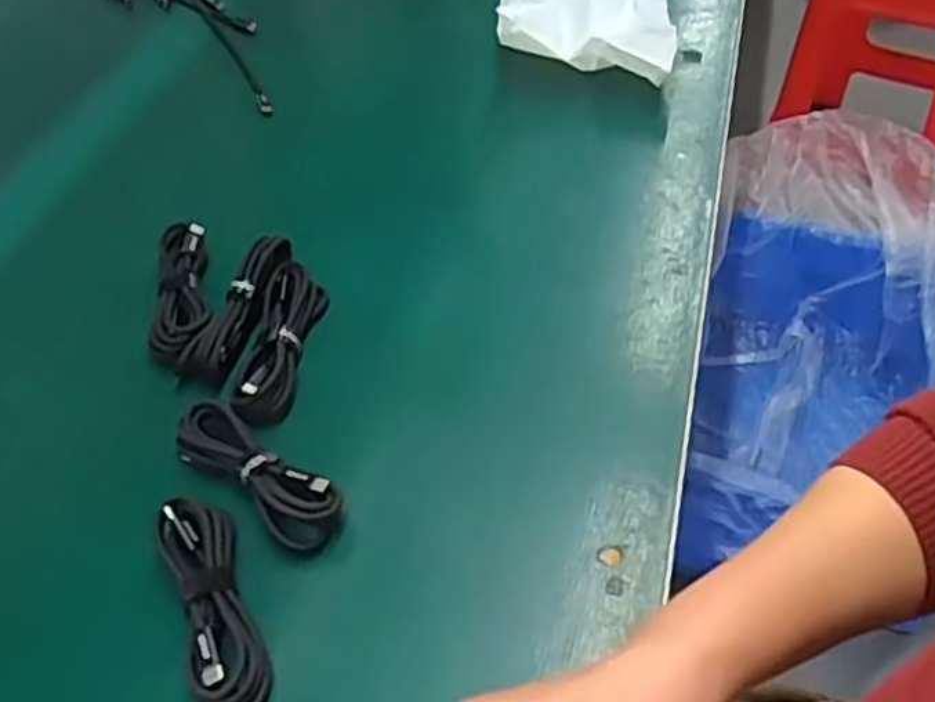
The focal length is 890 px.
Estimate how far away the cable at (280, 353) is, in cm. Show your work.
Endpoints: (303, 266), (247, 424)
Actual size ≈ 9.8 cm
Size in the image = √((303 - 247)² + (424 - 266)²) = 168 px
Depth = focal length × actual size / size in the image = 890 × 9.8 / 168 = 51.9 cm
